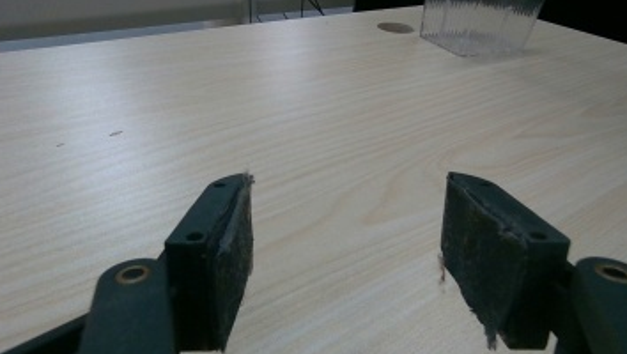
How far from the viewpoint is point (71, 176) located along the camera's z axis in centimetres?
21.9

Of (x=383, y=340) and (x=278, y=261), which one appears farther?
(x=278, y=261)

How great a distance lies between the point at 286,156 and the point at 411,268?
0.108 m

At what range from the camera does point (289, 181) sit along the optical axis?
226mm

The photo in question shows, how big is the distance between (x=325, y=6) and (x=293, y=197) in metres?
1.778

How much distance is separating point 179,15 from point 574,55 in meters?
1.459

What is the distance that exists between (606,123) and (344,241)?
26.9 centimetres

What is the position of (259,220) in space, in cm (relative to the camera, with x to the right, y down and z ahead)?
(-2.8, 2.2, 19.9)

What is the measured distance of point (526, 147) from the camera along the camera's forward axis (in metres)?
0.273

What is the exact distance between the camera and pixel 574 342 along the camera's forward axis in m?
0.065

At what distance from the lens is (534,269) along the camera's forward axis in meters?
0.069

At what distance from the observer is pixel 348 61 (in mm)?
389

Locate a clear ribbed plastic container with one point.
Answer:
(484, 6)

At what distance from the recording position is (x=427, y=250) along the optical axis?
0.188m

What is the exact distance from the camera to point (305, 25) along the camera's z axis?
484mm

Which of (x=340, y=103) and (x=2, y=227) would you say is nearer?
(x=2, y=227)

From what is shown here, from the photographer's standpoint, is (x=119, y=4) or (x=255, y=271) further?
(x=119, y=4)

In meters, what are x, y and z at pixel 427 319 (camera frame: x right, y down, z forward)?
(0.047, 0.059, 0.158)
